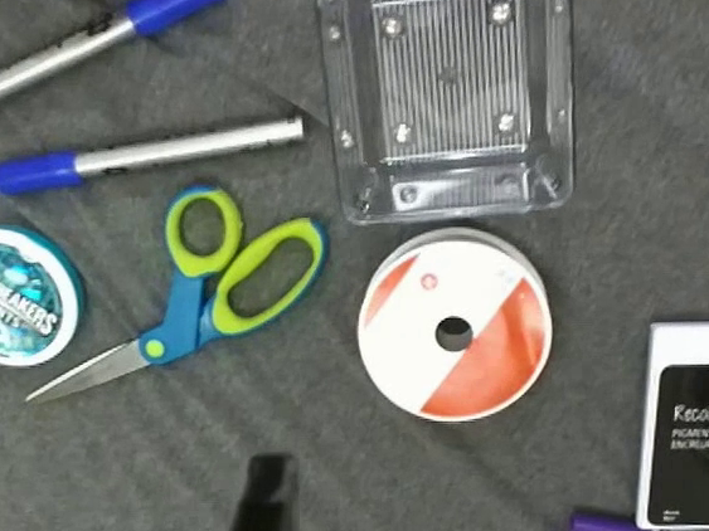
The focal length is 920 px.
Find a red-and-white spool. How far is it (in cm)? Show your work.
Location: (412, 344)
Endpoints: (358, 325), (552, 325)
Size in pixels = 552 − 358 = 194 px
Actual size ≈ 10.0 cm
Depth = focal length × actual size / size in pixels = 920 × 10.0 / 194 = 47.4 cm
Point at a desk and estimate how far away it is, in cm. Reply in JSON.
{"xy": [117, 477], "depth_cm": 56.2}
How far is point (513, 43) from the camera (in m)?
0.438
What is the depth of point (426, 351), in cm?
48.5
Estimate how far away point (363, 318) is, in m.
0.481
